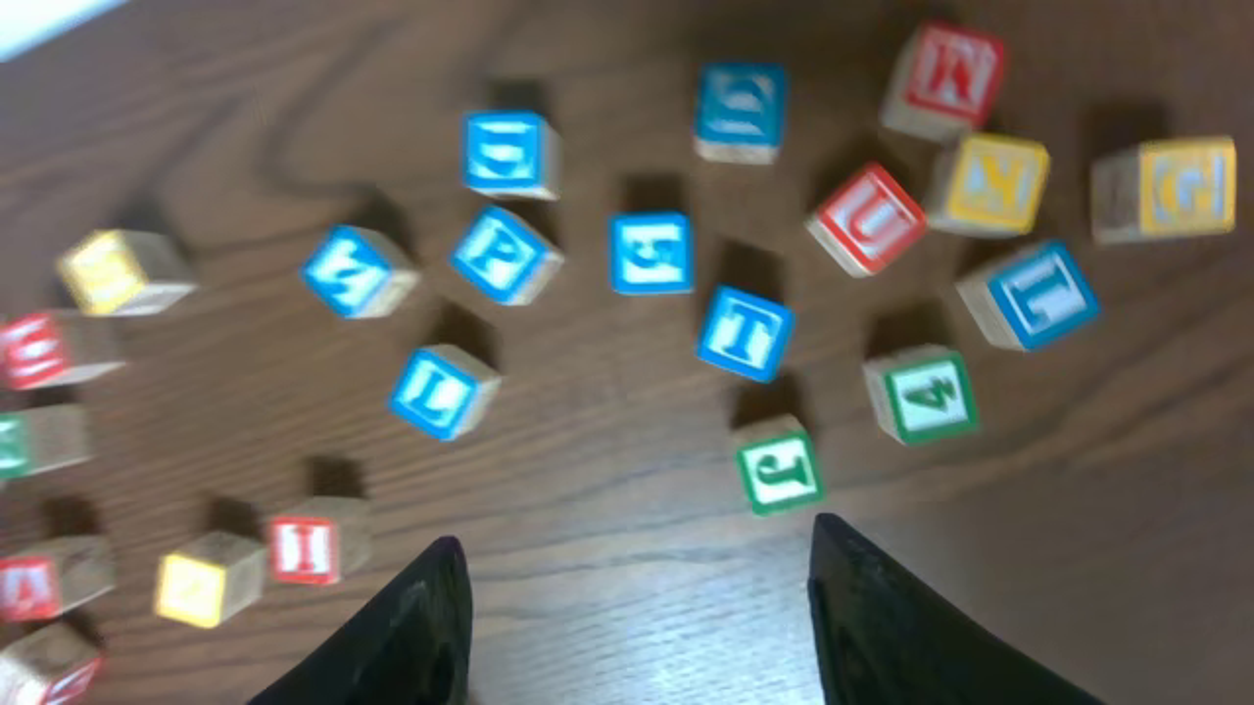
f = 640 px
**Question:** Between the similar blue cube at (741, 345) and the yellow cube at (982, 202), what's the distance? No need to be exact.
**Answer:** 10 cm

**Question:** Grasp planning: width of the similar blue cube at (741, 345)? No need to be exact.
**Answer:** 3 cm

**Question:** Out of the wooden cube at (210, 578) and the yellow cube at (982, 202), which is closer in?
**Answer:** the yellow cube

